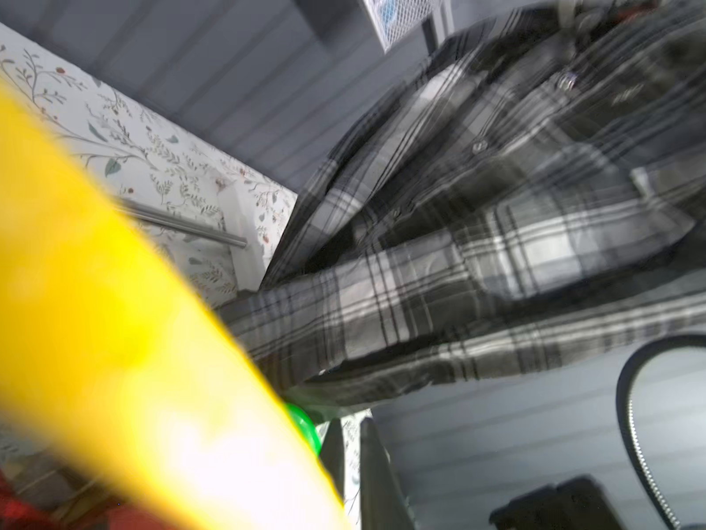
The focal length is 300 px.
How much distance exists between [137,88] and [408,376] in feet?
1.73

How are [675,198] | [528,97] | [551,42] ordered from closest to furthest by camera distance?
[675,198] < [528,97] < [551,42]

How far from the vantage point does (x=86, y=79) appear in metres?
0.38

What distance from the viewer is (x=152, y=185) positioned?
0.41 m

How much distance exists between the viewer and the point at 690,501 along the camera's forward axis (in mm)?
479

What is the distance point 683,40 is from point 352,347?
309mm

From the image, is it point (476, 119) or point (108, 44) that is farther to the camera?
point (108, 44)

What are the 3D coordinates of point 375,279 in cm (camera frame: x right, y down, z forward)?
(1.7, 1.1, 22.7)

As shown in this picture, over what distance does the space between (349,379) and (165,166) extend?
41.1cm

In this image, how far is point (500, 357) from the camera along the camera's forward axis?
0.19 meters

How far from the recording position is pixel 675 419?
0.50 metres

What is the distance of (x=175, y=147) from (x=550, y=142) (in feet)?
1.67

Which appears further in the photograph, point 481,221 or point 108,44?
point 108,44

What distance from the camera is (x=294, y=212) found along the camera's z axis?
351mm

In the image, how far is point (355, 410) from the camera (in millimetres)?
284

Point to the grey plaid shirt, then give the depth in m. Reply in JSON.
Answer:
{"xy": [476, 230], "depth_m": 0.215}

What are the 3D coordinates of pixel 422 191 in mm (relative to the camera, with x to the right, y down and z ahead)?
(68, -67, 292)

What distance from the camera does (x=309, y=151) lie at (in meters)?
0.68
